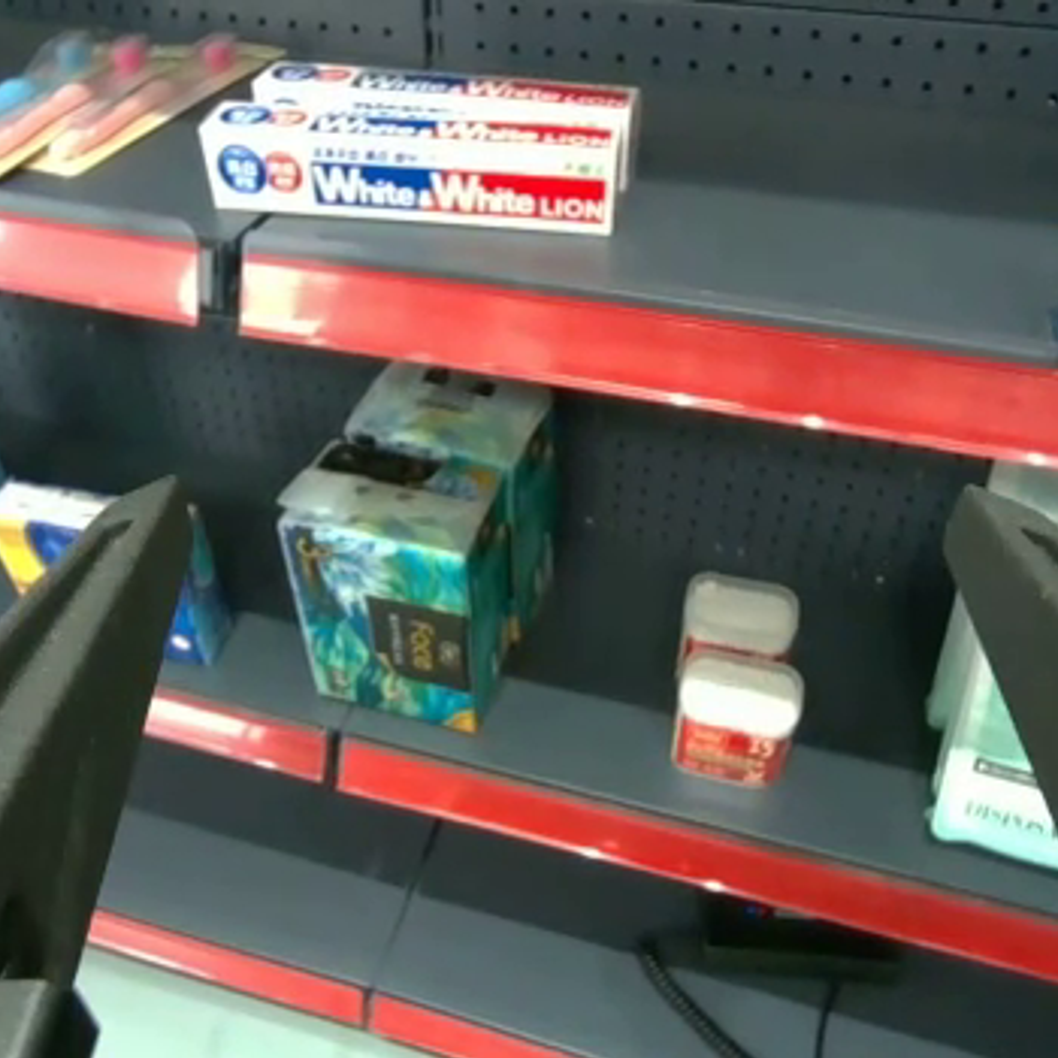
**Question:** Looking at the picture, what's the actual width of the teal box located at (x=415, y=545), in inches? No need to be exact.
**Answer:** 6

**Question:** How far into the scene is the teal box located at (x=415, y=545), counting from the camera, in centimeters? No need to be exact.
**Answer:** 62

